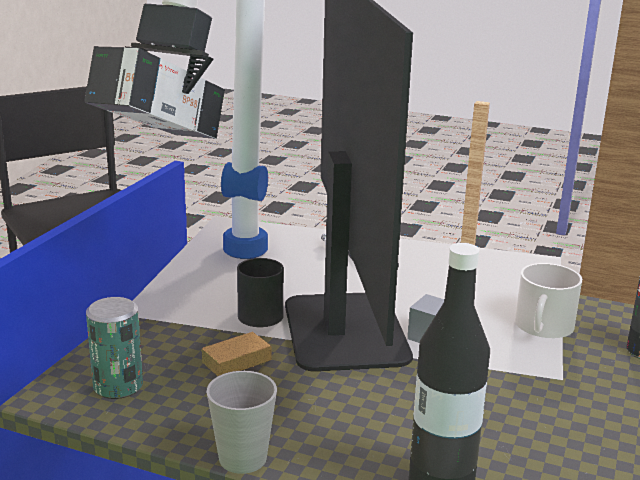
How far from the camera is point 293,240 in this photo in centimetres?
164.3

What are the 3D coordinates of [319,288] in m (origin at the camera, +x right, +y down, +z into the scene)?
(-0.001, 0.082, 1.463)

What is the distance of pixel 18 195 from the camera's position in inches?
173.31

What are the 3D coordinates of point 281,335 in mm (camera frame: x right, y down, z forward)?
(-58, 144, 1316)

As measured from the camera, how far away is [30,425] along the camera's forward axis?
1112 mm

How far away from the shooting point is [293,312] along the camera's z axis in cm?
136.3

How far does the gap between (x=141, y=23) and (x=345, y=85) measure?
0.293 meters

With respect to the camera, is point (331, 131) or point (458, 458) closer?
point (458, 458)

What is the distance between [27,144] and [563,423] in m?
2.347

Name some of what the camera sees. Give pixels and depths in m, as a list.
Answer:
- can (114, 347): 1.118 m
- cup (242, 425): 0.982 m

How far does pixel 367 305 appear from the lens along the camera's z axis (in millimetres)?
1390

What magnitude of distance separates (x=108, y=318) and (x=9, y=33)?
3.726 m

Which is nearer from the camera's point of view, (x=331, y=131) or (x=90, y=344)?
(x=90, y=344)

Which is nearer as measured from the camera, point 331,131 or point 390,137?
point 390,137

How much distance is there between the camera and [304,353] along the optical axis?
1251 millimetres

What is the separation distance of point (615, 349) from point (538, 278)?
16.2cm

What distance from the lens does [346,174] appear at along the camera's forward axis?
1.199m

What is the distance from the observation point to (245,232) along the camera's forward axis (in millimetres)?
1556
